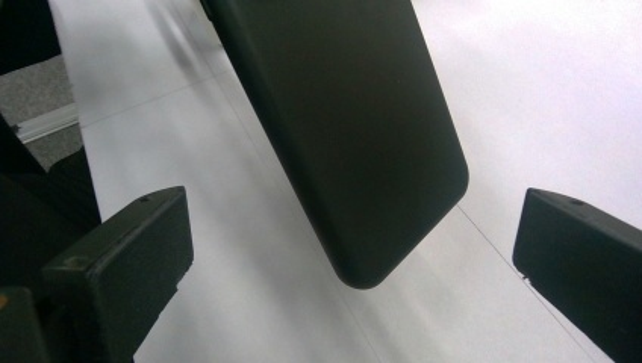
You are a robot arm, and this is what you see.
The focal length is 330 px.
Which has more distance from the camera: the spot at pixel (203, 167) or the spot at pixel (324, 173)?
A) the spot at pixel (203, 167) B) the spot at pixel (324, 173)
Answer:
A
Calculate the distance from the spot at pixel (347, 259) to the spot at pixel (203, 167).
A) 22 inches B) 11 inches C) 6 inches D) 3 inches
Answer:
C
distance camera the spot at pixel (52, 236)
A) 8 inches B) 2 inches C) 4 inches D) 17 inches
Answer:
A
Need depth of the spot at pixel (93, 34) from the camera.
A) 12 inches B) 24 inches
Answer:
A
Give me the range from the camera to the spot at pixel (87, 220).
A) 7 inches B) 10 inches C) 5 inches
Answer:
B
How far does the spot at pixel (87, 220) sit from the spot at pixel (93, 34)?
A) 7 inches B) 10 inches
Answer:
A
I want to know how far the spot at pixel (420, 20) is from the camera.
A) 12 inches B) 37 inches C) 25 inches D) 17 inches
Answer:
A
The spot at pixel (347, 259) — depth?
A) 9 inches B) 4 inches C) 35 inches D) 18 inches
Answer:
B
